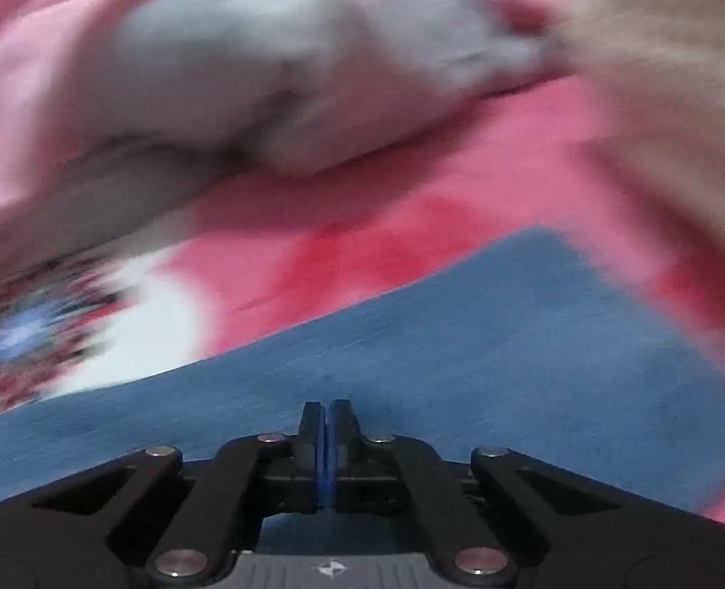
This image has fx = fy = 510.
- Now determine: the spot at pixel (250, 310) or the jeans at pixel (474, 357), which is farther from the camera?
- The spot at pixel (250, 310)
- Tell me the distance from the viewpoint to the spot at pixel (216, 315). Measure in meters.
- 0.226m
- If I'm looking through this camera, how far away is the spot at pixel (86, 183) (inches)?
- 10.2in
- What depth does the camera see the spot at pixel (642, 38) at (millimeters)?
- 178mm
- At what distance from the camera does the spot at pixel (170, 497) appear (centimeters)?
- 8.0cm
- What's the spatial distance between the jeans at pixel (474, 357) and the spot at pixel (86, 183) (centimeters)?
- 23.0cm
